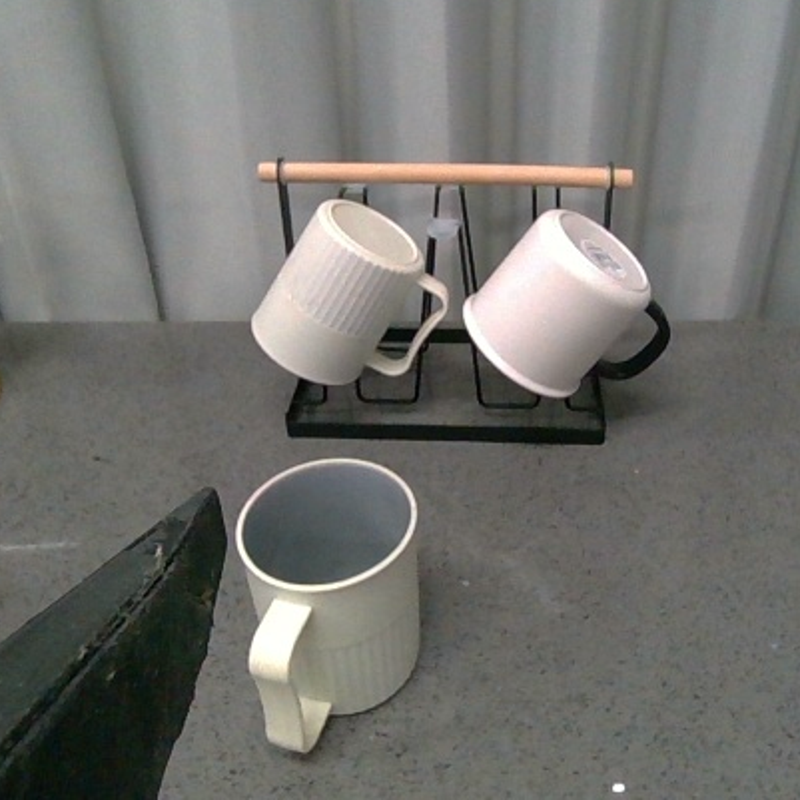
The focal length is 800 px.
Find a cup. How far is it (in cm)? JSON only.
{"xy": [328, 597], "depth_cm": 32.8}
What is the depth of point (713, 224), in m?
0.682
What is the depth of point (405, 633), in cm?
37.5
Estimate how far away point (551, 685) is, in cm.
39.6
